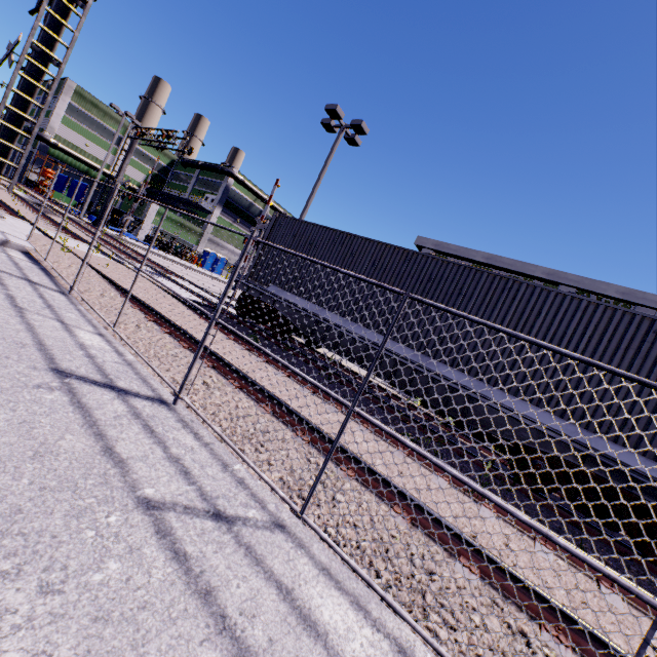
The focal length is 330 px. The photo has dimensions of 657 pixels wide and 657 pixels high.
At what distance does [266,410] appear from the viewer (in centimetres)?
450

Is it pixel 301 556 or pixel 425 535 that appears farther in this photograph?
pixel 425 535

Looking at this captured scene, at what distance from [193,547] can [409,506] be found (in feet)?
7.42

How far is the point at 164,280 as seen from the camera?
13.5 meters

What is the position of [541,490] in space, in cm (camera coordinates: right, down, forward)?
(413, 314, 637)

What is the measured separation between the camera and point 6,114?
9.48 meters

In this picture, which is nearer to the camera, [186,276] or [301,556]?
[301,556]

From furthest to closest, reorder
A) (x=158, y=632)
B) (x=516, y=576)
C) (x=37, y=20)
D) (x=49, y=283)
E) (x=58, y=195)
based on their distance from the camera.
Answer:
(x=58, y=195), (x=37, y=20), (x=49, y=283), (x=516, y=576), (x=158, y=632)

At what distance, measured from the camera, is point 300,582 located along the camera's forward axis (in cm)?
229

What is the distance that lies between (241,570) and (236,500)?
68cm

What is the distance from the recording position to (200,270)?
119 feet

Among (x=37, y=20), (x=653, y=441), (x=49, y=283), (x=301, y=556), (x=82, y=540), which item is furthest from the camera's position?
(x=37, y=20)

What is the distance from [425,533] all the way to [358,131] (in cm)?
1594

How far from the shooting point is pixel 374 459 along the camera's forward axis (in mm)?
4746

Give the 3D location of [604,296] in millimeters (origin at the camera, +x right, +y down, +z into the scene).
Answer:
(17043, -2000, 20312)

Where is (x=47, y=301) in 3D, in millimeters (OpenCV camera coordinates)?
(-4604, -446, 5387)

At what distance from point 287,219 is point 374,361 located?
973 cm

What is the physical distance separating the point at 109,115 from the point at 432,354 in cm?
6068

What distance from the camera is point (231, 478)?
3.06m

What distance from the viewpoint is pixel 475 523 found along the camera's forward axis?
4.21m

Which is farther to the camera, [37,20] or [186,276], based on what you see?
[186,276]

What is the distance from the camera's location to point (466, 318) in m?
2.40

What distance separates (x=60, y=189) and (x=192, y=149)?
21269 mm
